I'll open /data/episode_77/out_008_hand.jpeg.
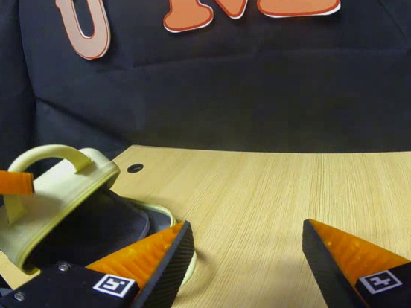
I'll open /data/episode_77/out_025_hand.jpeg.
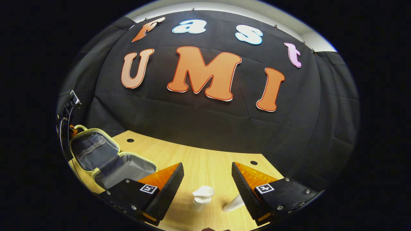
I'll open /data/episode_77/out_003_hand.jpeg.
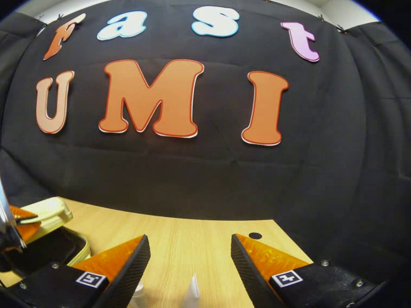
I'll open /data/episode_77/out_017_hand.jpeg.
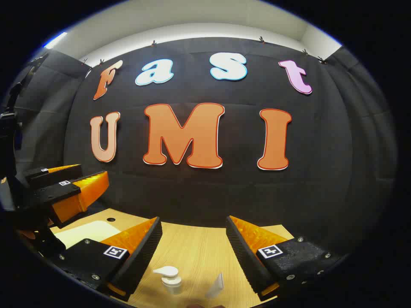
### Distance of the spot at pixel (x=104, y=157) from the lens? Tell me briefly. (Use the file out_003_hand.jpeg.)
Depth: 58.5cm.

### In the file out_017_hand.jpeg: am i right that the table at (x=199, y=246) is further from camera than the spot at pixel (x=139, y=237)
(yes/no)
Yes

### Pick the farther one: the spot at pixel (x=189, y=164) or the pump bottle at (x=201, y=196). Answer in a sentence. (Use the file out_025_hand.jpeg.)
The farther one is the spot at pixel (x=189, y=164).

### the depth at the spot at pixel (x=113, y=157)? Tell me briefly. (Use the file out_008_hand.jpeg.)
Estimated at 87.8cm.

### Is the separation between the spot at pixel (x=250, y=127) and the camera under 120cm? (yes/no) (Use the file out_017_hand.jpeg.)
Yes

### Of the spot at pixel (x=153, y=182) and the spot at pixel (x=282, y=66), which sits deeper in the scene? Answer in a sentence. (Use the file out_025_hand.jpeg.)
It's the spot at pixel (x=282, y=66).

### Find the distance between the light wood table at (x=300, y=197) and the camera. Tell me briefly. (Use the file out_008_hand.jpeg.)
47.0cm.

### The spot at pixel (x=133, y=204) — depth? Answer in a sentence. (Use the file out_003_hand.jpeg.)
It's roughly 65.6cm from the lens.

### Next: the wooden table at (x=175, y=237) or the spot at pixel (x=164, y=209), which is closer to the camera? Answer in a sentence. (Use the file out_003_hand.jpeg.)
The wooden table at (x=175, y=237) is closer.

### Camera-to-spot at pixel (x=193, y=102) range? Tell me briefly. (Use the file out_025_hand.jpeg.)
Roughly 55.4cm.

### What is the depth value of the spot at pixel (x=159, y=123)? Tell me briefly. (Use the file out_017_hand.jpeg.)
Estimated at 58.3cm.

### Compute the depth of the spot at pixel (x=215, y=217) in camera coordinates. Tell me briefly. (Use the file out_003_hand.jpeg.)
69.0cm, roughly.

